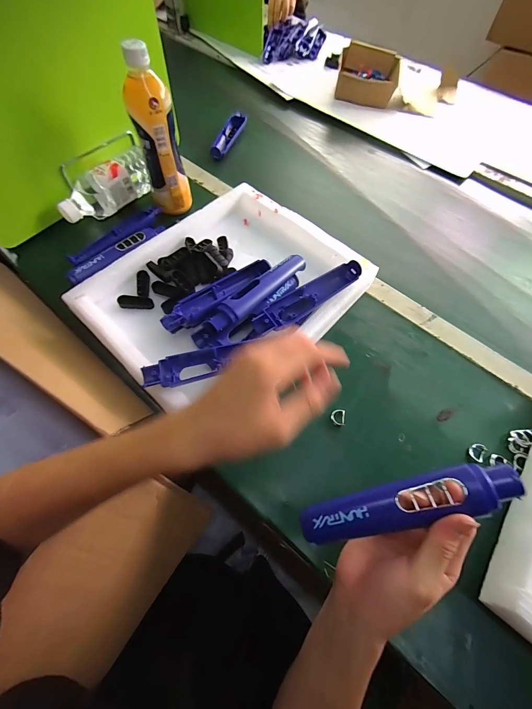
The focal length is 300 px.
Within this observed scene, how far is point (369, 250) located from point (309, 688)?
0.588 m

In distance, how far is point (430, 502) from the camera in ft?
0.754

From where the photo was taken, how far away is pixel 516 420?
0.384 meters

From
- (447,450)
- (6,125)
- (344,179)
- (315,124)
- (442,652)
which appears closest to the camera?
(442,652)

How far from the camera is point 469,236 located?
0.564 meters

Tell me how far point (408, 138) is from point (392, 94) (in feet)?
0.481

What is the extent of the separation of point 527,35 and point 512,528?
7.752ft

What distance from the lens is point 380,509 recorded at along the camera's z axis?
24.1 cm

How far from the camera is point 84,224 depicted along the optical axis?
1.687 feet

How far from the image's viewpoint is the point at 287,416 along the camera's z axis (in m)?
0.220

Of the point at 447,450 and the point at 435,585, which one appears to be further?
the point at 447,450

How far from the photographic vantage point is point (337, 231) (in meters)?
0.567

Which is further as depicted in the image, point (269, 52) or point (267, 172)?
point (269, 52)

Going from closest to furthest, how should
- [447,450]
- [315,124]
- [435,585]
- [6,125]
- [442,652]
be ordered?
[435,585]
[442,652]
[447,450]
[6,125]
[315,124]

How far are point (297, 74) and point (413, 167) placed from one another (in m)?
0.459

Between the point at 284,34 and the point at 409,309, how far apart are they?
0.991 m

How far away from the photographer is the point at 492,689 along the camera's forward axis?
0.876 feet

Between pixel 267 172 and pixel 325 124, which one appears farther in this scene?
pixel 325 124

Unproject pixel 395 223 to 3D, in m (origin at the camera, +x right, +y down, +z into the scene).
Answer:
(0.250, -0.252, 0.569)

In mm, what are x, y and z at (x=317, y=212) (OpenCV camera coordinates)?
(104, -283, 590)

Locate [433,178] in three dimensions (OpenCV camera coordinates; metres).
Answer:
(0.362, -0.382, 0.639)

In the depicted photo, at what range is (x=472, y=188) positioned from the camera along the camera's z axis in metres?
0.642

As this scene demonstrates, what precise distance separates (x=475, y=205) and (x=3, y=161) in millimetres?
815
